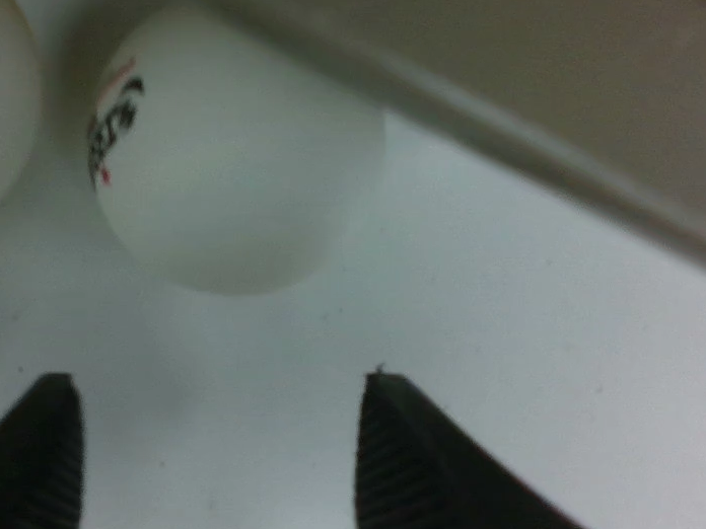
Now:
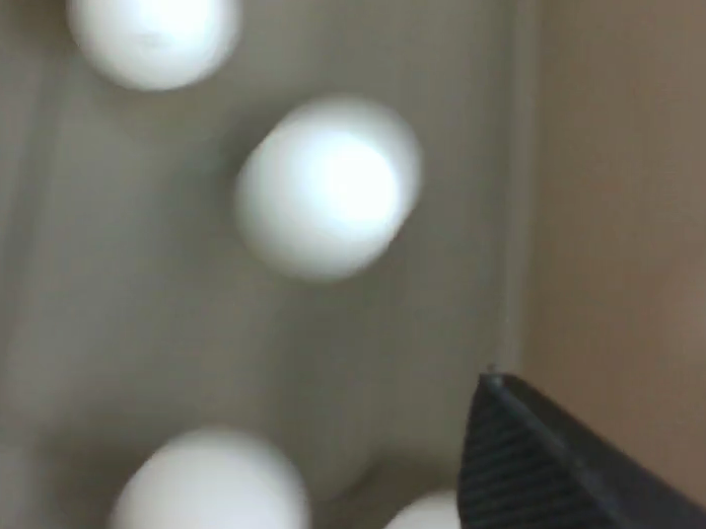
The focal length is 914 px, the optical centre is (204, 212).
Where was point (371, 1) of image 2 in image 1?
out of view
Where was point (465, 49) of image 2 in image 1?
out of view
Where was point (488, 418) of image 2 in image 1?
on the gripper
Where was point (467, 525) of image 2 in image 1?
on the gripper
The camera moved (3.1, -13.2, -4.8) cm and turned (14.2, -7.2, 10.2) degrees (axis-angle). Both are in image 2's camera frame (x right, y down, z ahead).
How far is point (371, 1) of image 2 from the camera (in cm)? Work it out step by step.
Same point in image 1: out of view, so can't triangulate
Depth by eye ≈ 27.3 cm
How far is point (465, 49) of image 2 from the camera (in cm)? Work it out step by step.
Same point in image 1: out of view, so can't triangulate
Depth by eye ≈ 26.6 cm
